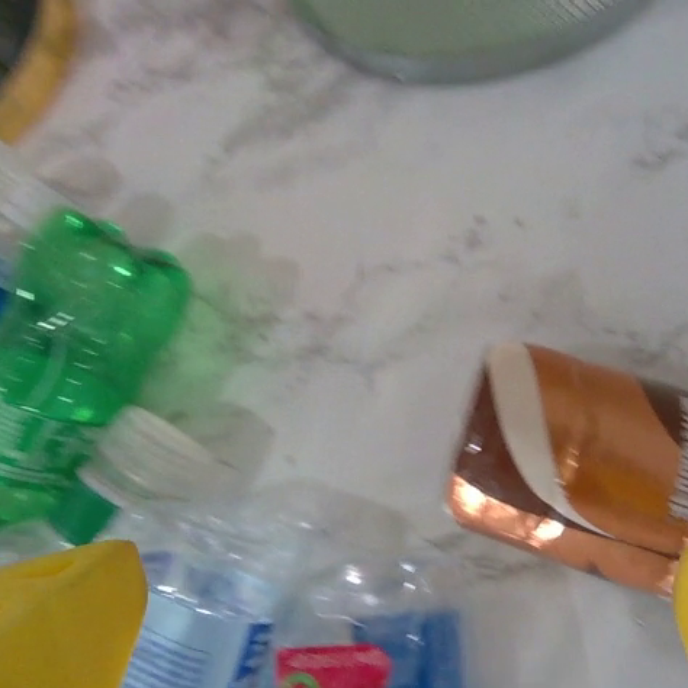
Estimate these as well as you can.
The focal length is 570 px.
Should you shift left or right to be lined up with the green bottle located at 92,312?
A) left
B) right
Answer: A)
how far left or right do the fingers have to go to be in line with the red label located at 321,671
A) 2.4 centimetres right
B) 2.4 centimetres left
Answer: B)
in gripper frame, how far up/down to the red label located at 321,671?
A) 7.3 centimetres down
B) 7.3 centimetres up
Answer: A)
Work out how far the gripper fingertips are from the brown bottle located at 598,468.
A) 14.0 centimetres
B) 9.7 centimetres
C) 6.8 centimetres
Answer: C)
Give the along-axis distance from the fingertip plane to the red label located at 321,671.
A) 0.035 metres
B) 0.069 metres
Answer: A)
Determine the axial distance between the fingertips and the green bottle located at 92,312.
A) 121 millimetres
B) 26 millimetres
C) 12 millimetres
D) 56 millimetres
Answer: A)
